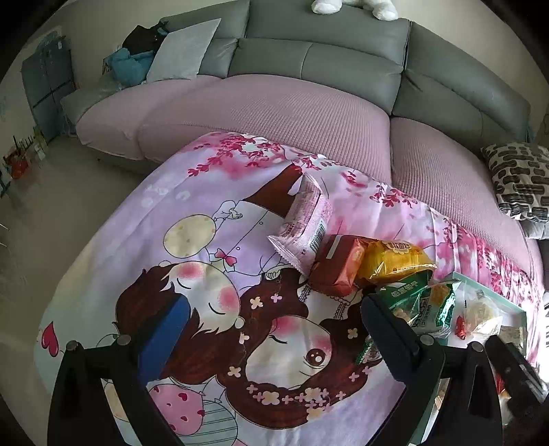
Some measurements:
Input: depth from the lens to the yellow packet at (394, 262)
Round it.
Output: About 8 in.
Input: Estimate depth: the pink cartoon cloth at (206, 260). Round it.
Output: About 9 in.
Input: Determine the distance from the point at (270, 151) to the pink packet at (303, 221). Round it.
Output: About 8 in.
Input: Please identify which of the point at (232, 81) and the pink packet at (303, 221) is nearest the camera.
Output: The pink packet at (303, 221).
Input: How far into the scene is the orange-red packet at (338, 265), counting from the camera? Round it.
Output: About 8 in.
